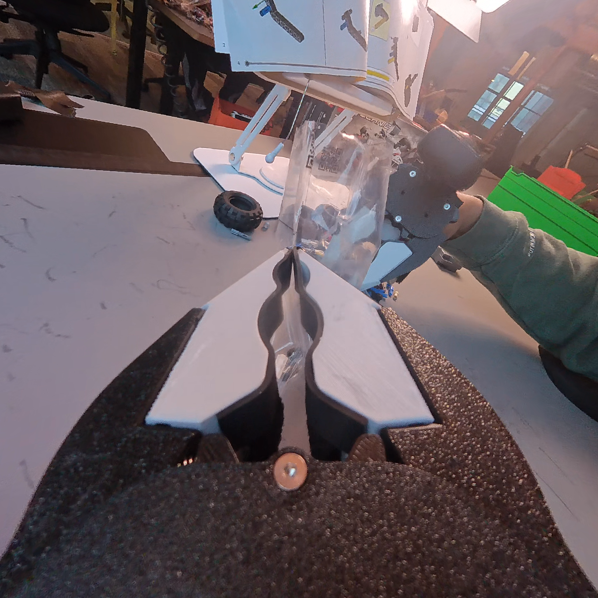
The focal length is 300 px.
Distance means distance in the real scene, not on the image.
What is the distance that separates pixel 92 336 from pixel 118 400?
15.4 centimetres

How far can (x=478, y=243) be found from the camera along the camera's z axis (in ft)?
1.11

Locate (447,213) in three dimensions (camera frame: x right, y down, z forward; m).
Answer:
(0.136, -0.080, 0.268)

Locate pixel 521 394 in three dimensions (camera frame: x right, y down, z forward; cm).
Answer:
(26.7, 11.2, 36.1)

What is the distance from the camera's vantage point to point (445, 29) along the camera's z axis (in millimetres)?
631

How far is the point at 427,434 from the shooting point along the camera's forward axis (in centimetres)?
6.4

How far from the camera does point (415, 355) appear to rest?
81 mm

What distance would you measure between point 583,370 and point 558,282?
0.412 ft

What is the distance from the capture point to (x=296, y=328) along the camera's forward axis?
0.17 metres

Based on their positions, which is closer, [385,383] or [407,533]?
[407,533]

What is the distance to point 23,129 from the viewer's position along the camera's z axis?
29.6cm

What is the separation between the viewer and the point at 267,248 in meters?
0.34

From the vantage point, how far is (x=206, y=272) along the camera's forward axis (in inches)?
10.78

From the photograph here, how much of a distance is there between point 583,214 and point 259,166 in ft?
2.56

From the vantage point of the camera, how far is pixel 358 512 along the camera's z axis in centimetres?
4.9

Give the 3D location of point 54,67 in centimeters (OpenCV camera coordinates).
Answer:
(-157.7, -150.6, 184.1)

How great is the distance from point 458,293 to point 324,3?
1.366 ft

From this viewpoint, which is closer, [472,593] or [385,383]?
[472,593]

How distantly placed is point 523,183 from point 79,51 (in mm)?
3150

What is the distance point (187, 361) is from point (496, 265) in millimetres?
383
